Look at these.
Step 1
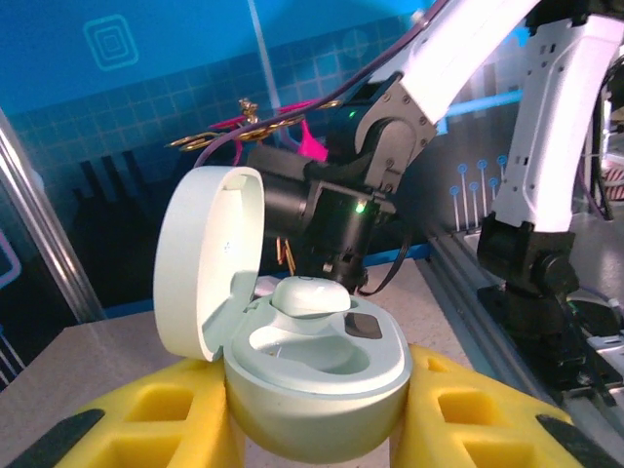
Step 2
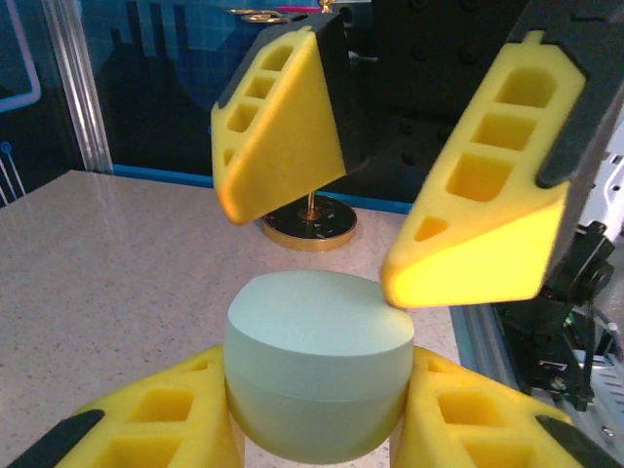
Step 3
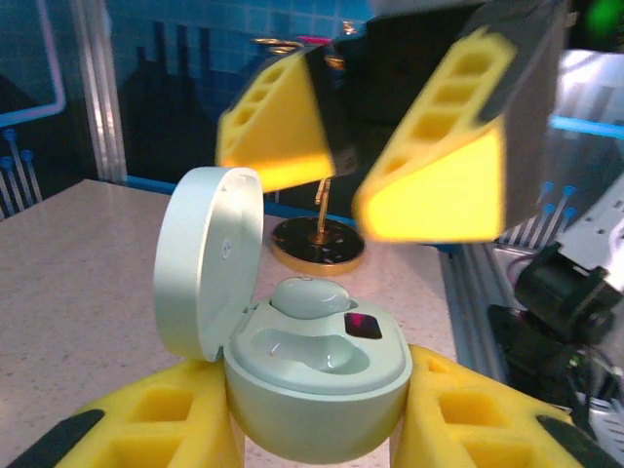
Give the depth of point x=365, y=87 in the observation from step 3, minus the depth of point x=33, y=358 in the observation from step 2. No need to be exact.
-8 inches.
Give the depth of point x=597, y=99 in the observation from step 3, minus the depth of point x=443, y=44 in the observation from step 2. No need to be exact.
18 inches.
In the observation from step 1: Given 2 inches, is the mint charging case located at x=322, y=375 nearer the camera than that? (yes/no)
No.
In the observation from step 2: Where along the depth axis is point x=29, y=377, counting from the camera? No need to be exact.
14 inches.
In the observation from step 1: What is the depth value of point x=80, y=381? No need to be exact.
23 inches.
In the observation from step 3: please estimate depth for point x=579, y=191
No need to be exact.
26 inches.
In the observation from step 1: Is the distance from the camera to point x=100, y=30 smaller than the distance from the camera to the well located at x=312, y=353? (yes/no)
No.
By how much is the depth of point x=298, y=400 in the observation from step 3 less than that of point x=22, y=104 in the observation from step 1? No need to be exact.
24 inches.
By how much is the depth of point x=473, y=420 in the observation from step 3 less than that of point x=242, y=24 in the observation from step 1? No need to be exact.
22 inches.
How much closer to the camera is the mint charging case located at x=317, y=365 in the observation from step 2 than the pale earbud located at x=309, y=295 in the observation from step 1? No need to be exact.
1 inch.
